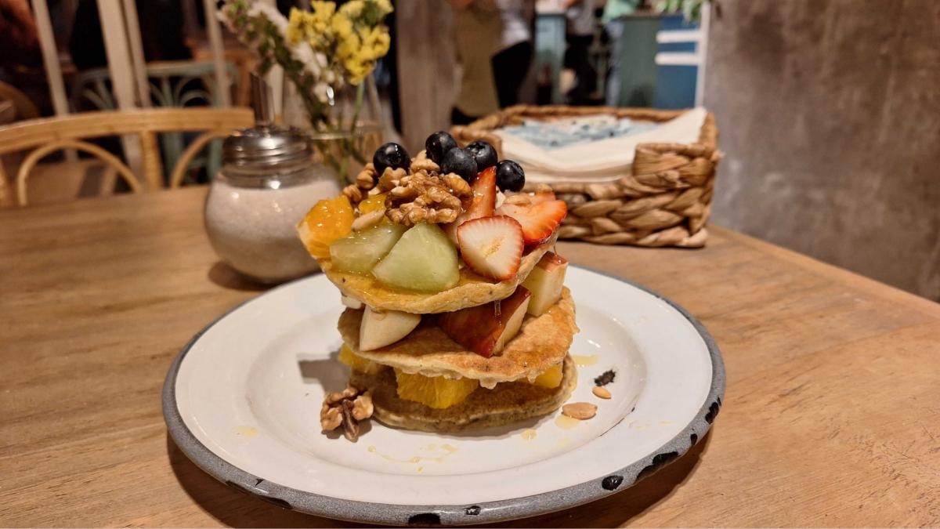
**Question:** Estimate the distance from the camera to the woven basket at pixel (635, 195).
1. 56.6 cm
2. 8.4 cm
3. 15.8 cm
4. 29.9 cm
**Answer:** 1. 56.6 cm

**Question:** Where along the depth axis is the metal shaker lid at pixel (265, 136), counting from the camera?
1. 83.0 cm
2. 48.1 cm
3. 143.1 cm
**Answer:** 2. 48.1 cm

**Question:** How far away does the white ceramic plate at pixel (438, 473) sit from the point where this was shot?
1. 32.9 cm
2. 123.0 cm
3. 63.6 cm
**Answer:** 1. 32.9 cm

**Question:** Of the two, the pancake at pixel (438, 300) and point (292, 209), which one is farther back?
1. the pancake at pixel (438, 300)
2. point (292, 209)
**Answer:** 2. point (292, 209)

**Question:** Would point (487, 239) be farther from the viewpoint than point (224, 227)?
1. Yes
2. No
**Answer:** 2. No

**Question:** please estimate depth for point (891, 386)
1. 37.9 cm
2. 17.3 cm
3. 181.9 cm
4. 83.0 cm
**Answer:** 1. 37.9 cm

